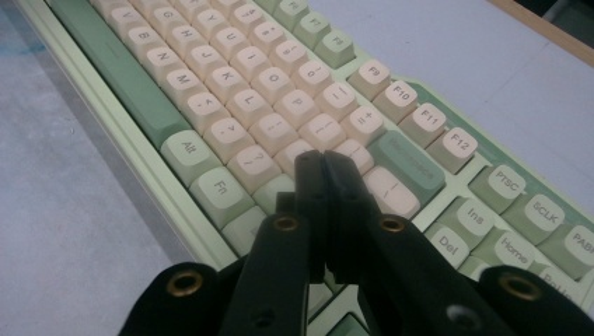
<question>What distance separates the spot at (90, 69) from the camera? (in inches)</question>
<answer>About 5.9 in from the camera.</answer>
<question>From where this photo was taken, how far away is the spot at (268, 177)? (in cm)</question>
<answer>12.8 cm or so.</answer>
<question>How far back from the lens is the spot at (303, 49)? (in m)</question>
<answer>Looks like 0.167 m.</answer>
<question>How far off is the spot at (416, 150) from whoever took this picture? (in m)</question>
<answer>It's 0.142 m away.</answer>
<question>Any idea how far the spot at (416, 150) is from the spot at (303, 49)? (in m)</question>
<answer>My estimate is 0.081 m.</answer>
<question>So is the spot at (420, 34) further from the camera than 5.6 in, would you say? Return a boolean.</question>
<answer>true</answer>
